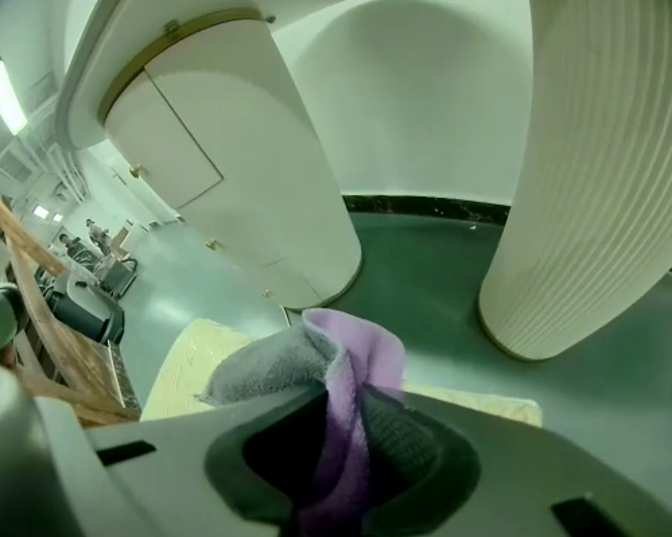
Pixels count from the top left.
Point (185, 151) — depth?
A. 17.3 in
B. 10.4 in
B. 10.4 in

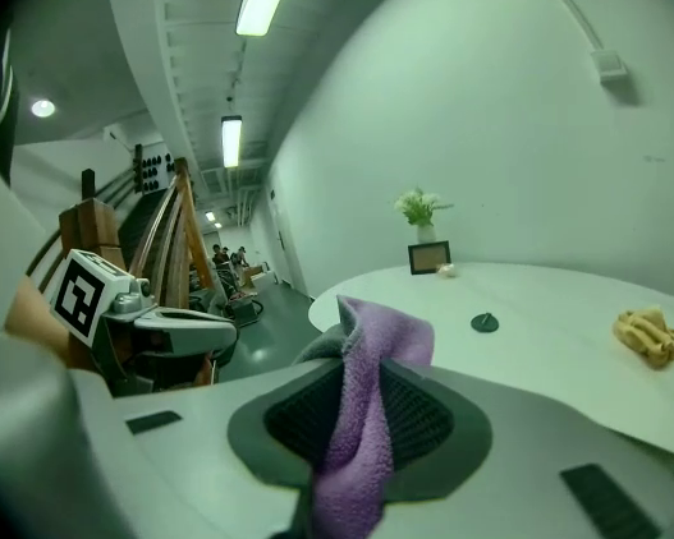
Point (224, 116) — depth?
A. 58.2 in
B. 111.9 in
A. 58.2 in

